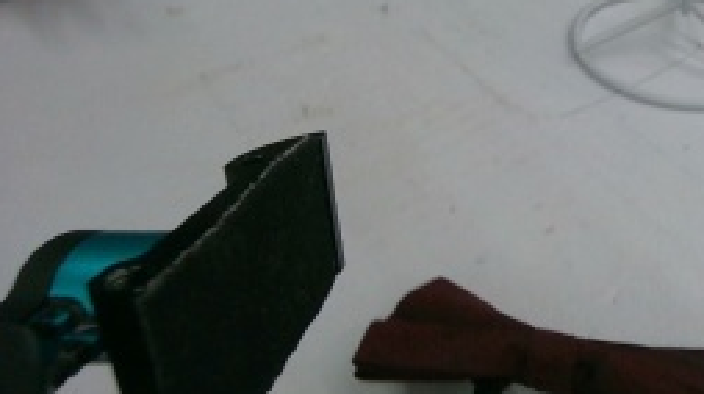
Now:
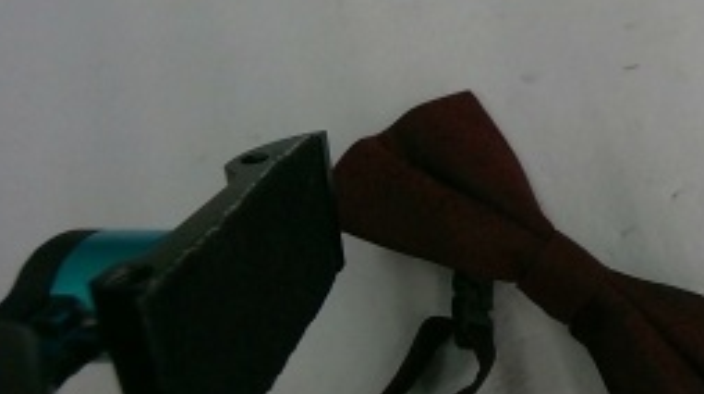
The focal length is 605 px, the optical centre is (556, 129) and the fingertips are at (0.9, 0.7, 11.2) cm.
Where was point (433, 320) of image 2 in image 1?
out of view
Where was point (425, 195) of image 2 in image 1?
[437, 333]
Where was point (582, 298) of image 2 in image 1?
[573, 358]
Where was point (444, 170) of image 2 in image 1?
[444, 316]
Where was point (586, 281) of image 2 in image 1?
[570, 351]
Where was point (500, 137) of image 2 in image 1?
[473, 296]
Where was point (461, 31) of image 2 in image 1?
[420, 244]
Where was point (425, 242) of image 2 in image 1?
[442, 362]
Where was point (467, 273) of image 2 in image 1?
[482, 376]
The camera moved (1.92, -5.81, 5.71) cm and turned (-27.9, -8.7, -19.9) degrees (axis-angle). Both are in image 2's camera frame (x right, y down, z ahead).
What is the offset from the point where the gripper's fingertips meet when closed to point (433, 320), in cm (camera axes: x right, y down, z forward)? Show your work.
Match in image 1: out of view, so can't triangulate
Estimated depth: about 15.6 cm
Right of the camera = (x - centre x) * depth / focal length = (433 - 556) * 15.6 / 605 = -3.2 cm
Down from the camera = (y - centre y) * depth / focal length = (320 - 129) * 15.6 / 605 = 4.9 cm
Offset = (right, down, depth) - fingertips = (-3.2, 4.9, 15.6) - (0.9, 0.7, 11.2) = (-4.1, 4.2, 4.4) cm
Between the fingers? no
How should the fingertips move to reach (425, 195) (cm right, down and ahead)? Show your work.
Match in image 1: (437, 333)
Lens distortion: small
Corrected for the turn = (437, 333) rotated by (27.9, 8.7, 19.9) degrees = (523, 0)
Shift in y = 0 - 195 = -195 px
Pixels from centre = 0 - 129 = -129 px
Depth = (focal length * move down - pixels from centre * move ahead) / shift = (605 * (-5.81) - (-129) * 5.71) / (-195) = (-3515.05 - (-736.59)) / (-195) = -2778.46 / (-195) = 14.2 cm
Right of the camera = (x - centre x) * depth / focal length = (425 - 556) * 14.2 / 605 = -3.1 cm
Down from the camera = (y - centre y) * depth / focal length = (195 - 129) * 14.2 / 605 = 1.5 cm
Offset = (right, down, depth) - fingertips = (-3.1, 1.5, 14.2) - (0.9, 0.7, 11.2) = (-4.0, 0.8, 3.0) cm
Between the fingers? no
